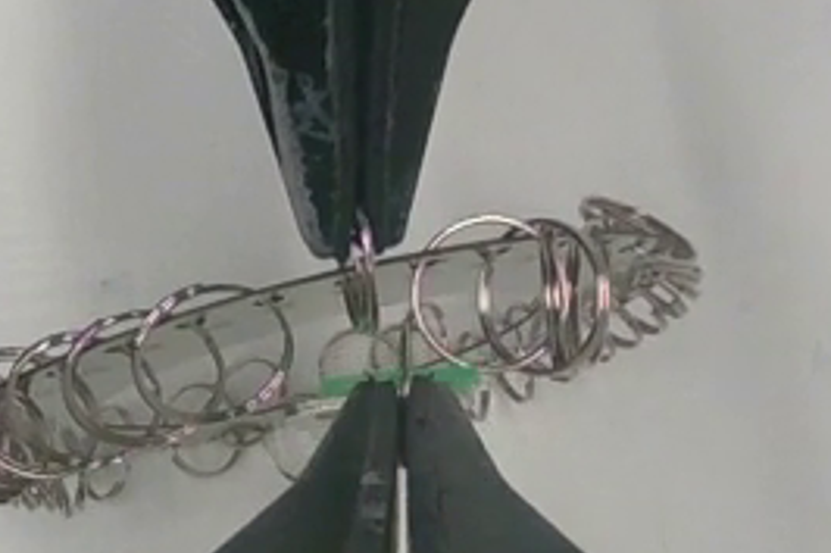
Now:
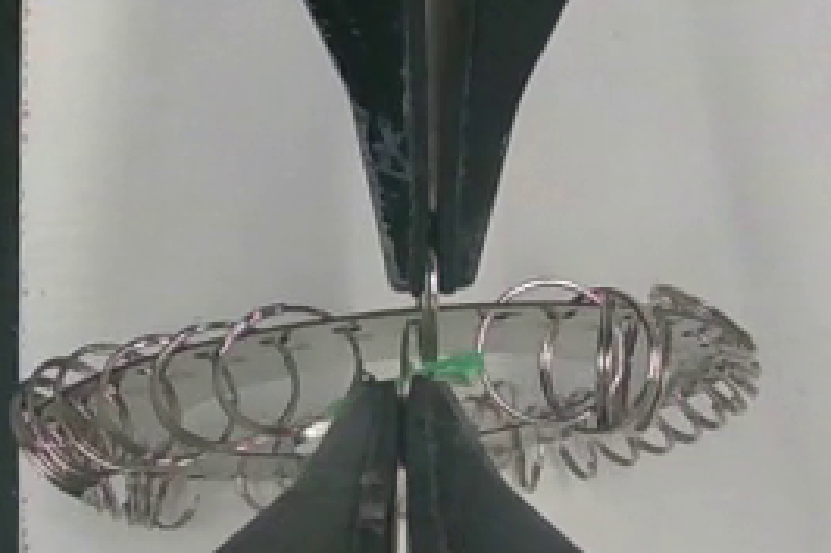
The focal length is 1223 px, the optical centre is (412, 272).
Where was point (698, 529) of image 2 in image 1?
[645, 456]
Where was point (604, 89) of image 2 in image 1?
[524, 4]
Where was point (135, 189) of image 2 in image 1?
[34, 142]
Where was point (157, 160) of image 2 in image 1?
[55, 111]
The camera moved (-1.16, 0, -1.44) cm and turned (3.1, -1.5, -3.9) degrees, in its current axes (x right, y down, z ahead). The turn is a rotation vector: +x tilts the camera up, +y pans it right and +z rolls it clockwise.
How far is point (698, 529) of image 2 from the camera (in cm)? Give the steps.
Match in image 1: (645, 456)
Lens distortion: small
Corrected for the turn = (645, 456) rotated by (-3.1, 1.5, 3.9) degrees = (665, 542)
Disparity in x = 665 − 698 = -33 px
Pixels from centre = 665 − 412 = 253 px
Depth = (focal length × move right − pixels from centre × move ahead) ÷ disparity = (1223 × (-1.16) − 253 × (-1.44)) ÷ (-33) = (-1418.68 − (-364.32)) ÷ (-33) = -1054.36 ÷ (-33) = 32.0 cm
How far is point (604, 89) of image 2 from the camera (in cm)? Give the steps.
Match in image 1: (524, 4)
Lens distortion: small
Corrected for the turn = (524, 4) rotated by (-3.1, 1.5, 3.9) degrees = (571, 81)
Disparity in x = 571 − 604 = -33 px
Pixels from centre = 571 − 412 = 159 px
Depth = (focal length × move right − pixels from centre × move ahead) ÷ disparity = (1223 × (-1.16) − 159 × (-1.44)) ÷ (-33) = (-1418.68 − (-228.96)) ÷ (-33) = -1189.72 ÷ (-33) = 36.1 cm
